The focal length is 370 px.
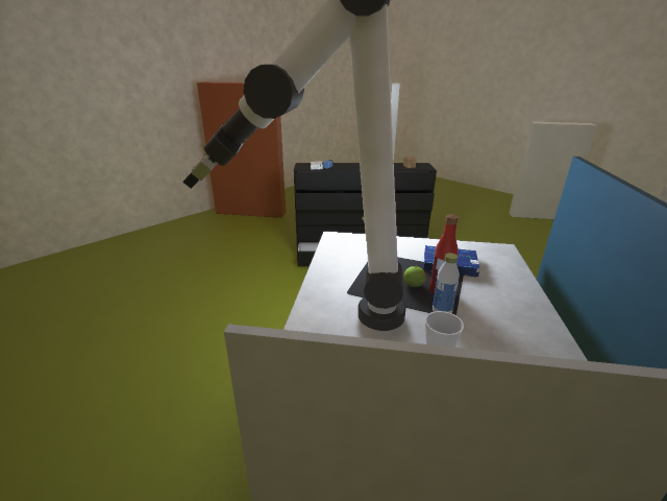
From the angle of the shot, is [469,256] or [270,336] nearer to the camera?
[270,336]

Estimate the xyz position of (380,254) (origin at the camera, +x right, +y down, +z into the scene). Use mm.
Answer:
(108, 8, 854)

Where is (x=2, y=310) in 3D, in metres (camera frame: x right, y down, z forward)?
(-1.754, 0.318, 1.981)

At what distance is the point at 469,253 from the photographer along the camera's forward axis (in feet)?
4.03

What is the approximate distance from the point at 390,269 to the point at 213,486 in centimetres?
91.7

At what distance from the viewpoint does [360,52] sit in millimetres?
679

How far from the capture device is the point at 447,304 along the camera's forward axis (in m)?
0.96

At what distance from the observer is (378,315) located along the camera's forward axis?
0.92 meters

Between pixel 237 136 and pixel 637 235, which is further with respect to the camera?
pixel 637 235

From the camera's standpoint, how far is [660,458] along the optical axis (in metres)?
0.58

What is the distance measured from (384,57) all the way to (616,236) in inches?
29.72

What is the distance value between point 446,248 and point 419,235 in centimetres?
148.9

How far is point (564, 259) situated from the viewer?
3.993 ft

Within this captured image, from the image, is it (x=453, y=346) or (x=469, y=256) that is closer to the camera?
(x=453, y=346)

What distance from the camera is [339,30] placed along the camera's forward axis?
0.66 m

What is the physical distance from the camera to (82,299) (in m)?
2.08

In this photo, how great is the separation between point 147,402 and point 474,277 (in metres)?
1.31
